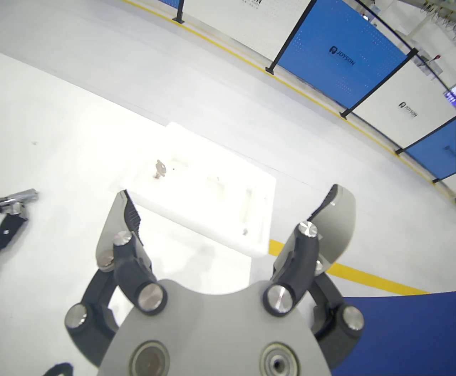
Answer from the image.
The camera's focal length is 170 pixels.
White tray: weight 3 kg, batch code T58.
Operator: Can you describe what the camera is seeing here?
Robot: A grey and black two-fingered gripper is open over a white surface, with a shallow white tray between its fingers. Beyond it is a pale floor with yellow lines, bordered by blue and white panels on black posts. Part of another metal and black device shows at the left edge.
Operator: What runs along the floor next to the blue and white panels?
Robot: A yellow line runs along the floor next to the panels.
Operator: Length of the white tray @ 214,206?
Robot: Somewhere around 301 millimetres.
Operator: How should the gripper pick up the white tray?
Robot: Grip it gently by an edge and keep it level so that anything in it doesn't slide out.
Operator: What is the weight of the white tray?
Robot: 3 kg
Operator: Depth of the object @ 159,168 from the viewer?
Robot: The depth is 316 millimetres.
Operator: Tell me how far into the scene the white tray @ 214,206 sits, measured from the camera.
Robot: Somewhere near 343 millimetres.
